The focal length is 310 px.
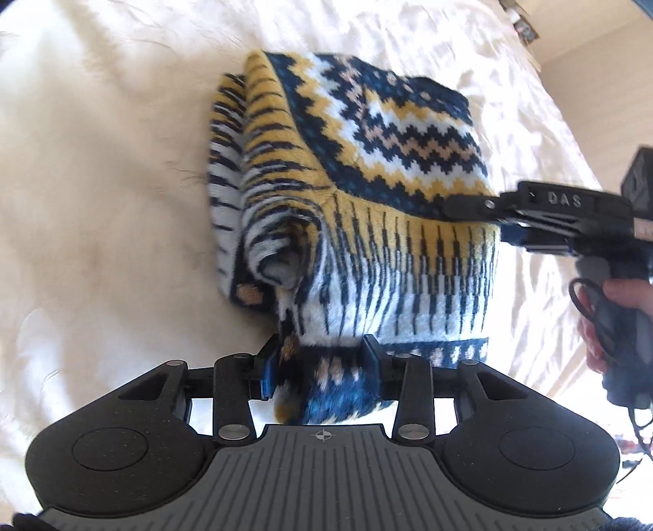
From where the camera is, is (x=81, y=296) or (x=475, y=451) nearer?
(x=475, y=451)

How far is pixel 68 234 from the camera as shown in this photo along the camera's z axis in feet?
0.338

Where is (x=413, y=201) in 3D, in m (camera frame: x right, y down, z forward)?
(0.053, -0.042, 0.169)

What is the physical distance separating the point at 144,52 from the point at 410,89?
19.1 centimetres

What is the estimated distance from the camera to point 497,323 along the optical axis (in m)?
0.249

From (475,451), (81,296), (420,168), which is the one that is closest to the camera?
(475,451)

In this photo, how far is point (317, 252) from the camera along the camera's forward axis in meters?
0.123

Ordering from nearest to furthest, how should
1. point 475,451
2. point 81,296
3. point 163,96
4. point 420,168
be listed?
point 475,451
point 81,296
point 163,96
point 420,168

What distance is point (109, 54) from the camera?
113 mm

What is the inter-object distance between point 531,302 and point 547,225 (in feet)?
0.727

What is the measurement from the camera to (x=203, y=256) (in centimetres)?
13.5

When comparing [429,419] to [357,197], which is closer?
[429,419]

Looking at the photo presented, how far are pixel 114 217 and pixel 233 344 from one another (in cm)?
8.4

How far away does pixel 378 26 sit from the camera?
0.853 ft

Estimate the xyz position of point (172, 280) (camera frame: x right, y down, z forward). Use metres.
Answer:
(-0.069, 0.004, 0.127)

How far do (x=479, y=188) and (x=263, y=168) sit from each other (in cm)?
14.8

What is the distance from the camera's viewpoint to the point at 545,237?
0.164m

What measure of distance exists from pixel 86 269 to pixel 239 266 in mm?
74

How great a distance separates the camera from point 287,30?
7.59 inches

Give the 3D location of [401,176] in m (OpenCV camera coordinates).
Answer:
(0.046, -0.057, 0.170)

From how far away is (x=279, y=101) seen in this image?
132 millimetres

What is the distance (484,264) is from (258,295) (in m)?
0.137
